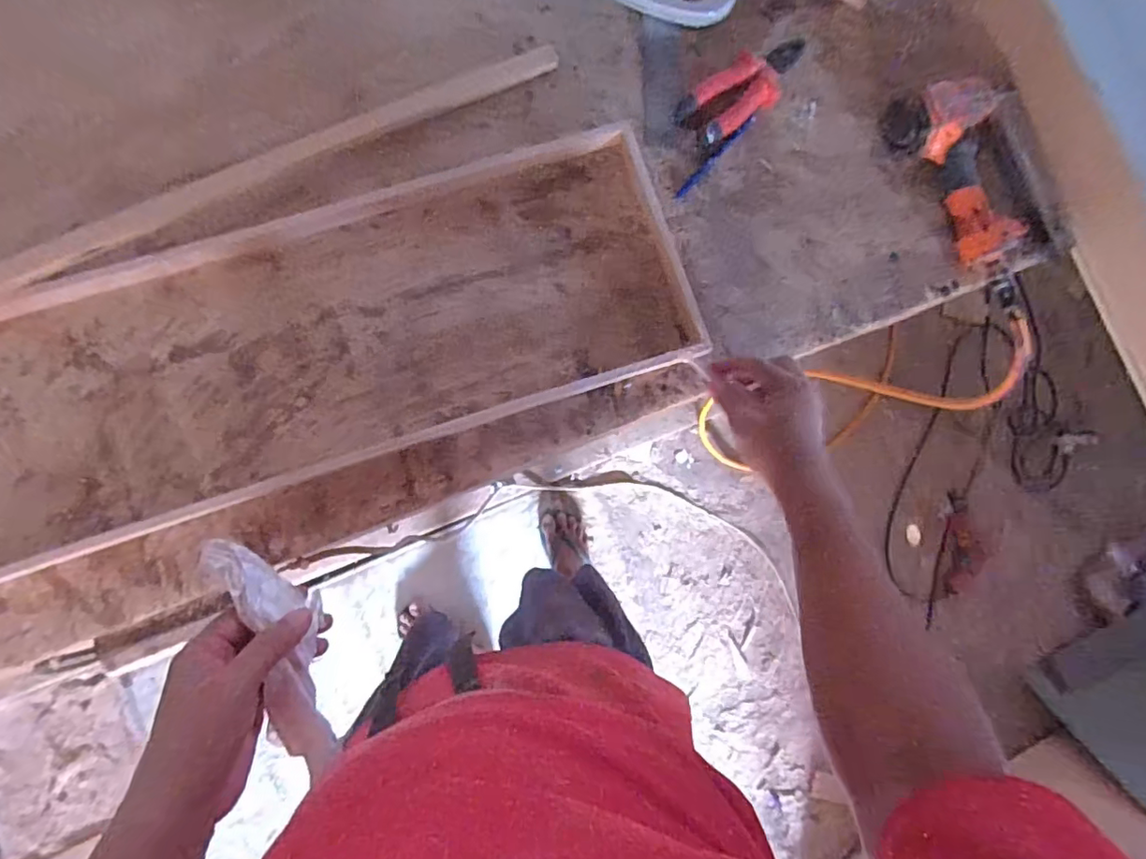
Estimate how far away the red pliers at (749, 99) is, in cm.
60.6
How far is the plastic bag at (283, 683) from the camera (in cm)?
42.2
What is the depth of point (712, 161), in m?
0.61
